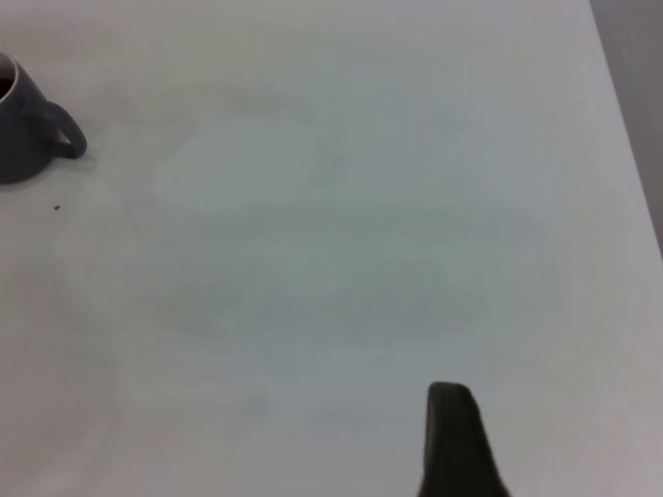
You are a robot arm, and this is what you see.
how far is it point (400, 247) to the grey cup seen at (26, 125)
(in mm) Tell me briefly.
Approximately 334 mm.
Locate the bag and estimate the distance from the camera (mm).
I can't spot any bag.
